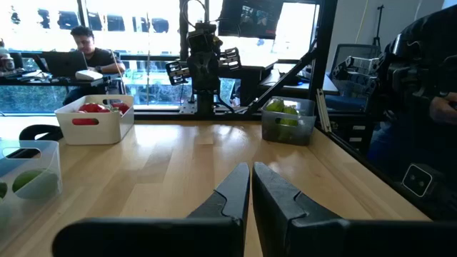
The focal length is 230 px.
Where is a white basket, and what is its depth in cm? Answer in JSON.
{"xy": [105, 133], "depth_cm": 55.6}
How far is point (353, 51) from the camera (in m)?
2.821
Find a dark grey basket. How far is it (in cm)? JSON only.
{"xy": [294, 135], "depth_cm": 59.7}
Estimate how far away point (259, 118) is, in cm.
78.9
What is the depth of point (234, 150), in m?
0.567
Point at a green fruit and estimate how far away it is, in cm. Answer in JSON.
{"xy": [275, 106], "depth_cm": 65.8}
